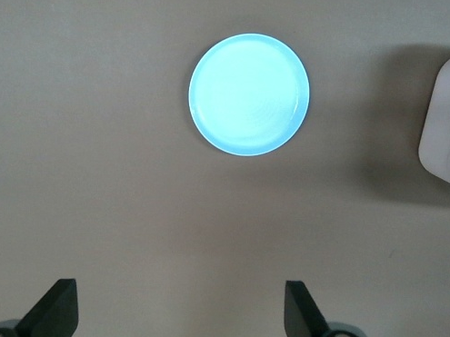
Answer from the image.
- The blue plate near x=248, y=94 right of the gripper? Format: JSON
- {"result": true}
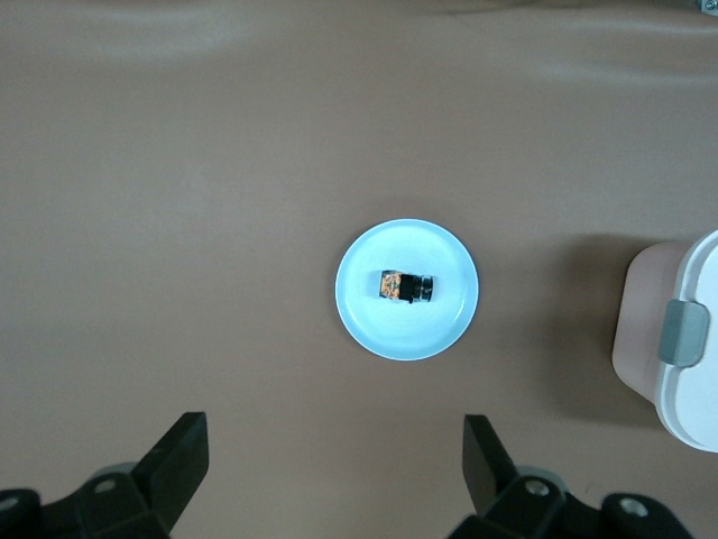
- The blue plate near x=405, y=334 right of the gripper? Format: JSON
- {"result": true}
